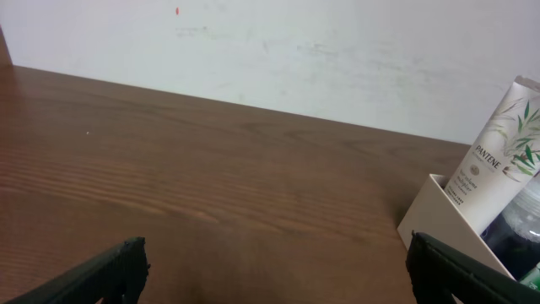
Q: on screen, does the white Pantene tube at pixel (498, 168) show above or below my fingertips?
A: Above.
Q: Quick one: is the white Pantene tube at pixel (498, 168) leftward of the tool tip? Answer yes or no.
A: No.
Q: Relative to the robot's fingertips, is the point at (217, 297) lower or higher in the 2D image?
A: Lower.
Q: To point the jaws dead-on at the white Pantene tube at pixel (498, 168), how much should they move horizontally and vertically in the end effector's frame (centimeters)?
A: Right by 19.7 centimeters, down by 4.4 centimeters.
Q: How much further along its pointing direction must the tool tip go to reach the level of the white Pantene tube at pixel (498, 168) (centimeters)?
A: Approx. 13.7 centimeters.
